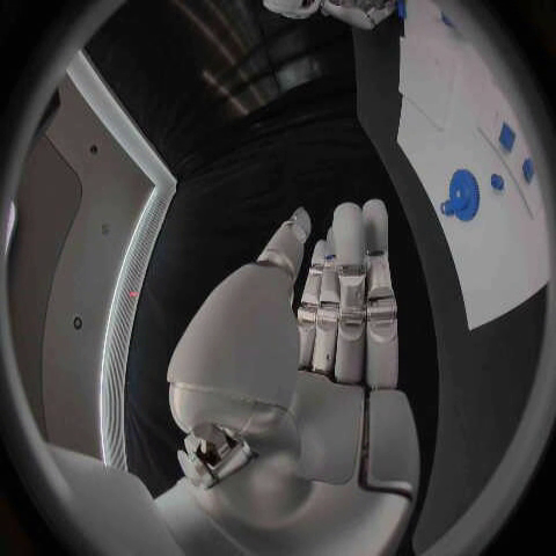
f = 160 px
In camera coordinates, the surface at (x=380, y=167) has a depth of 25.3 inches.
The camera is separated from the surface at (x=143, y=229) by 42.9 inches.
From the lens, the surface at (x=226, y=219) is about 34.9 inches away.
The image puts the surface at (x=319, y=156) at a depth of 31.2 inches.
